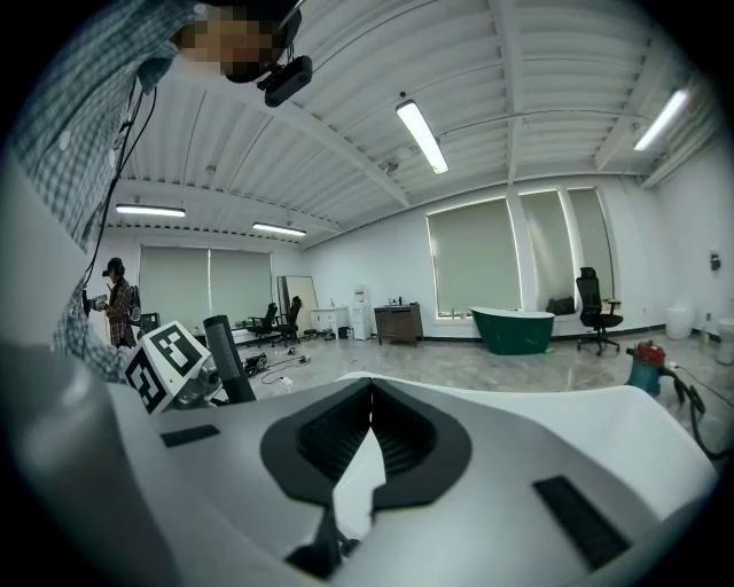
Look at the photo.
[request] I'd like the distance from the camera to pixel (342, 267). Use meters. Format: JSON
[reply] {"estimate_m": 4.62}
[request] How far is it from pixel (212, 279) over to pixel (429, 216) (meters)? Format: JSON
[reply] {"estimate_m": 5.47}
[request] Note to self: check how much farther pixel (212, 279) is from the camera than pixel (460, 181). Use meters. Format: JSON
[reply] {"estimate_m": 0.96}
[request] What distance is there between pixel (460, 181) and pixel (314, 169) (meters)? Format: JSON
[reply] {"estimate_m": 2.48}
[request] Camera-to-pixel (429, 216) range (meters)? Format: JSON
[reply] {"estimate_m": 3.34}
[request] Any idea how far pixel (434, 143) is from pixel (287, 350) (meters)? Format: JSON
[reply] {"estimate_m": 4.26}
